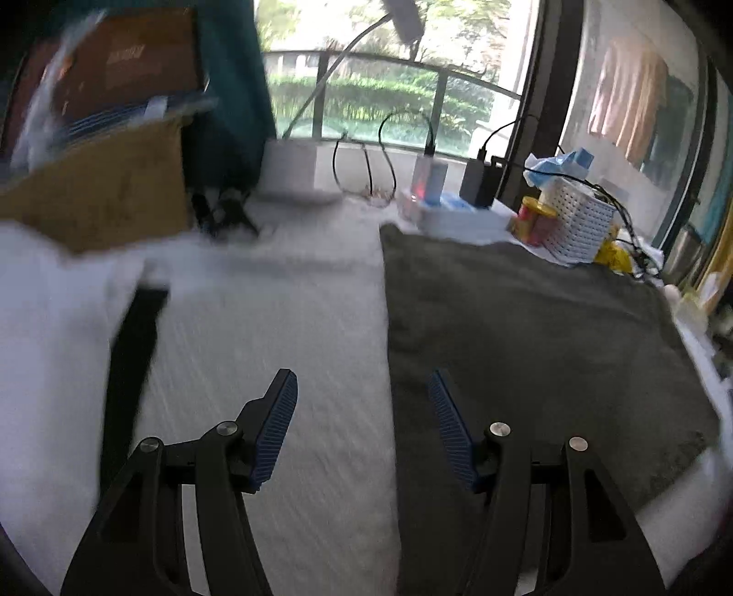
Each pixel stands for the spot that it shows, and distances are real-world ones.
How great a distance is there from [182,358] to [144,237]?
0.512 ft

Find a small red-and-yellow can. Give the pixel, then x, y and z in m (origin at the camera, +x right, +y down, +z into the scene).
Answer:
(534, 220), at (0.241, -0.113, 0.335)

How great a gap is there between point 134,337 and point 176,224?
0.138 m

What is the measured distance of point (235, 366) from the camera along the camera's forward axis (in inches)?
6.31

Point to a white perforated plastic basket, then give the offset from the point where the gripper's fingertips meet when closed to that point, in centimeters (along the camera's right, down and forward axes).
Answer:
(580, 225), offset (30.4, -14.0, 16.9)

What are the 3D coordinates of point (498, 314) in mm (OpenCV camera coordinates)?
(114, 12, 219)

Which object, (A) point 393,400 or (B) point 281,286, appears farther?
(B) point 281,286

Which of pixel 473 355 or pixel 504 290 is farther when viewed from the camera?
pixel 504 290

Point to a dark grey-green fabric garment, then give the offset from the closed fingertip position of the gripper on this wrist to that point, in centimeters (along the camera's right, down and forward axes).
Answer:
[527,330], offset (13.8, -1.0, 7.8)

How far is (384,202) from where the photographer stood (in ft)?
1.230

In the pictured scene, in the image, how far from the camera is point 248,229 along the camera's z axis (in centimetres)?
26.9

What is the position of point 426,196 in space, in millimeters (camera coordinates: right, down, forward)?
(81, -133, 339)

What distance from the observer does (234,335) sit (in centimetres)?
17.7

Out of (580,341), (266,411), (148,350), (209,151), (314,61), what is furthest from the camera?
(314,61)

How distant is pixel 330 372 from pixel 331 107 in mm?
1756

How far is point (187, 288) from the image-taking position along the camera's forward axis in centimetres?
19.9

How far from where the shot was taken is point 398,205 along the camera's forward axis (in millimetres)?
371

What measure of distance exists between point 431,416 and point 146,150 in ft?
1.006

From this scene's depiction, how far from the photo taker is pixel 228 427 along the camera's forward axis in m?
0.075

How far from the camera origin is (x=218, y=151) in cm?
28.9

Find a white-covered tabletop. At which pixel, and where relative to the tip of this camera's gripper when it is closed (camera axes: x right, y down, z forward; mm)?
(284, 330), offset (-53, -14, 57)

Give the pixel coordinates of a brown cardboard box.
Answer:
(101, 193)
